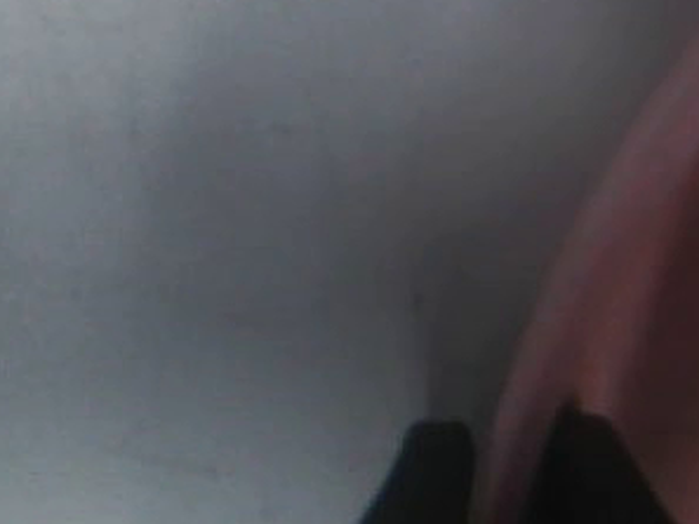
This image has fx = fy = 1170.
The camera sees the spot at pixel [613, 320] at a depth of 11.3cm.
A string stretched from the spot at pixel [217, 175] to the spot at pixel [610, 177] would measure 3.9cm.
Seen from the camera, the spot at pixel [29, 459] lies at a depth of 13.0cm.
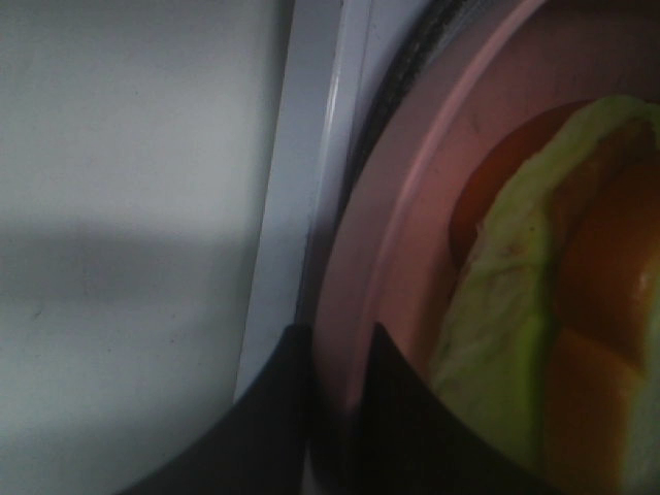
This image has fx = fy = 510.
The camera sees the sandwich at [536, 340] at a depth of 13.0cm.
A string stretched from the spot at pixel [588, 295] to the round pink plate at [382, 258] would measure 6.1cm.
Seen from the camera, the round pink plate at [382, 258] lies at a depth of 9.3cm.
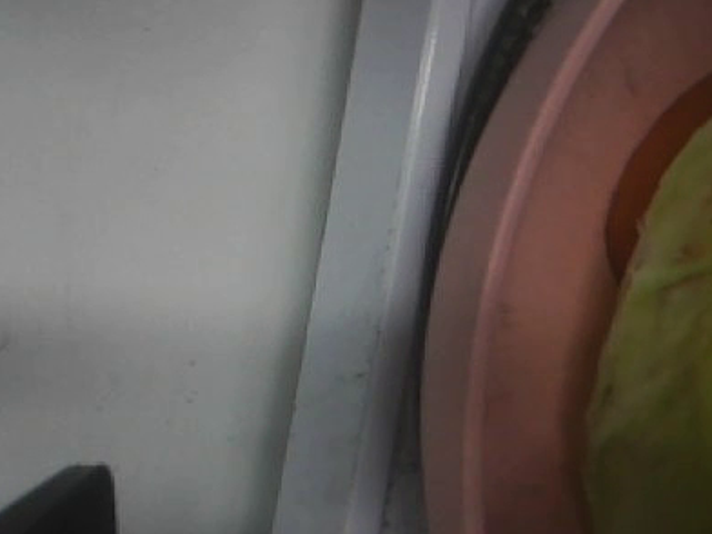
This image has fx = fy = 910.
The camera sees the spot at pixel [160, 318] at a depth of 20.0cm.
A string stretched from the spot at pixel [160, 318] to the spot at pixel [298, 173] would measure 4.5cm.
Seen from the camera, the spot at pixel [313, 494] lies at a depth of 17.7cm.
